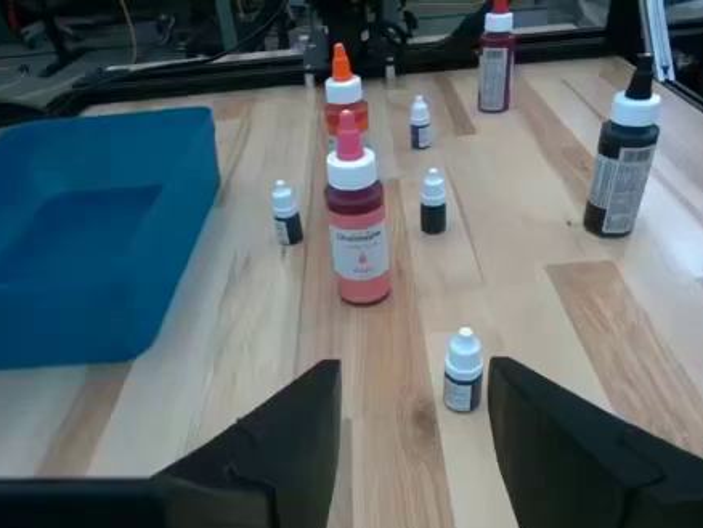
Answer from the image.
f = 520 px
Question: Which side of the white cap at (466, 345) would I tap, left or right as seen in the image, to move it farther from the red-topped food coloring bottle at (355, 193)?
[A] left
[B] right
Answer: A

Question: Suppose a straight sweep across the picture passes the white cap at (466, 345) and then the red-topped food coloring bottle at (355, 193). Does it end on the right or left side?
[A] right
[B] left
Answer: B

